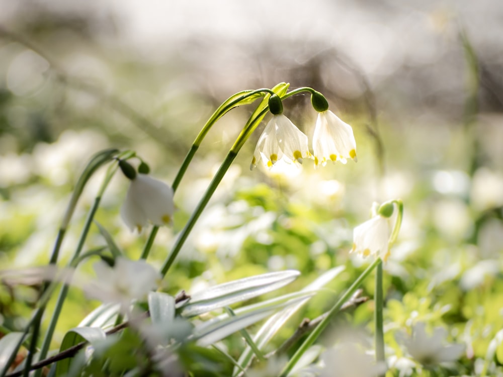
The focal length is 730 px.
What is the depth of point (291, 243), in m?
0.406
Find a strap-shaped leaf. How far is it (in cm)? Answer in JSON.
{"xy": [236, 292], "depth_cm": 27.6}
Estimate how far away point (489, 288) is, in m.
0.382
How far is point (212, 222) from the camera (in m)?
0.408
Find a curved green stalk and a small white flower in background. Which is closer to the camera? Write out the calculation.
Curved green stalk: pixel (227, 164), depth ≈ 27.0 cm
Small white flower in background: pixel (122, 281), depth ≈ 24.3 cm
Compare the depths: 24.3 < 27.0
Answer: small white flower in background
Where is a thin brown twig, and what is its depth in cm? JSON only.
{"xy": [315, 322], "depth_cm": 30.1}
